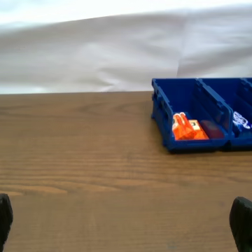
Prompt: The tray at pixel <226, 105> sits on which side of the fingers, left or right?
Response: Right

Prompt: How deep is the tray at pixel <226, 105> relative to the fingertips, in the gripper's pointing direction? In inches, please.
Response: 11.1 inches

